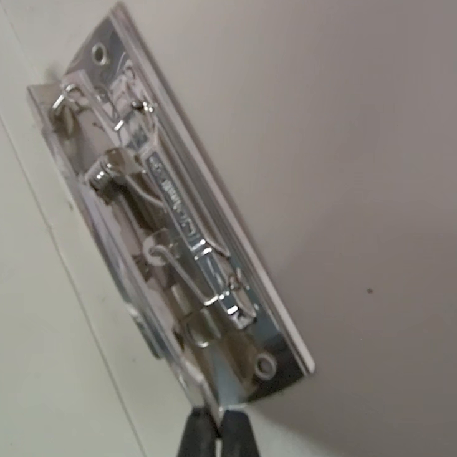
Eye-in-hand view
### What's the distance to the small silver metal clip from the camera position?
10.2cm

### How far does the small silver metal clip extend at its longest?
9.6cm

